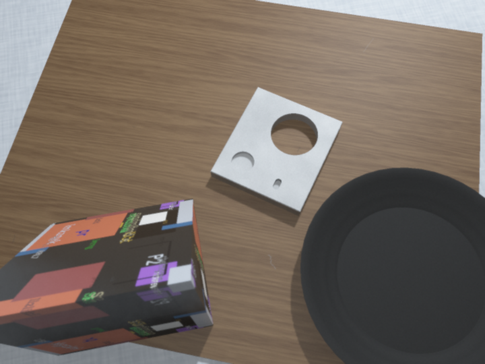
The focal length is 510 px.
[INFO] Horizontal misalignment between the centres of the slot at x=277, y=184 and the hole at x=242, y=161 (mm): 30
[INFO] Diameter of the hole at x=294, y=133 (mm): 35
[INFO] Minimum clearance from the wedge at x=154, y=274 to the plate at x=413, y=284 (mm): 60
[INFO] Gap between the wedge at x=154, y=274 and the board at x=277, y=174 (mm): 21
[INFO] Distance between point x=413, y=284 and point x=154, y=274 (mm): 196
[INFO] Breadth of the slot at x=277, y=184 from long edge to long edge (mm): 5
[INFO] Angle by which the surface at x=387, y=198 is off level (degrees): 25
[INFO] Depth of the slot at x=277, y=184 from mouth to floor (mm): 4
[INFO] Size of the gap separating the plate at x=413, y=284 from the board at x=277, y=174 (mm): 12
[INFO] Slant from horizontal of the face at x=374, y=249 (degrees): 0
